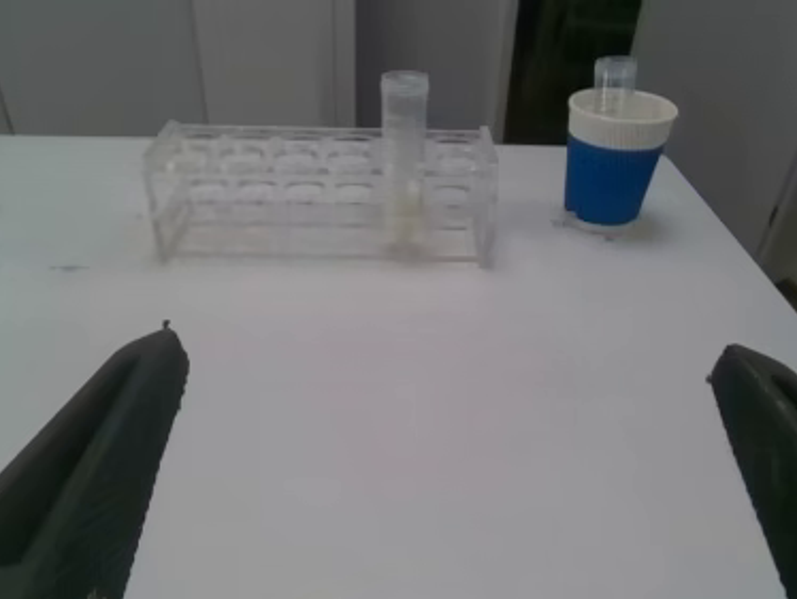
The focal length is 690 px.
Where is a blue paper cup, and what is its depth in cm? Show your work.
Location: (616, 141)
Edges: (617, 225), (623, 101)
Size in pixels = sqrt((623 - 617)^2 + (225 - 101)^2) = 124 px
Physical size: about 9.1 cm
Distance from the camera = focal length * physical size / size in pixels = 690 * 9.1 / 124 = 50.6 cm
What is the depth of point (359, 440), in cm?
35.5
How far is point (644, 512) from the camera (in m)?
0.32
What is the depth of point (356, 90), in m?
1.21
